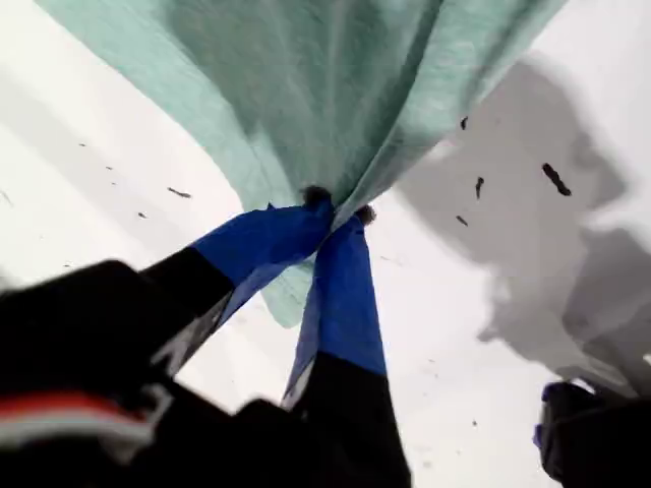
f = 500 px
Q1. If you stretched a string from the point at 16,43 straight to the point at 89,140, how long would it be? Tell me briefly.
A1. I get 47 millimetres.

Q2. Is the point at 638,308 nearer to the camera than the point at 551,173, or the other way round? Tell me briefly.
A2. The nearer one is the point at 551,173.

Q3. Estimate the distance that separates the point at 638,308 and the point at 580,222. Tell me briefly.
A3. Just about 50 millimetres.

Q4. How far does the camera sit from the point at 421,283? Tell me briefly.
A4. I'd estimate 235 millimetres.

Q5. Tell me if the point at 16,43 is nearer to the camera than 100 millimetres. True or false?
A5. false

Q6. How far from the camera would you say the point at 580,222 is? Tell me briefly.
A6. 188 millimetres, roughly.

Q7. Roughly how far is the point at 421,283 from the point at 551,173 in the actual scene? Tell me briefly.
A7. That's roughly 79 millimetres.

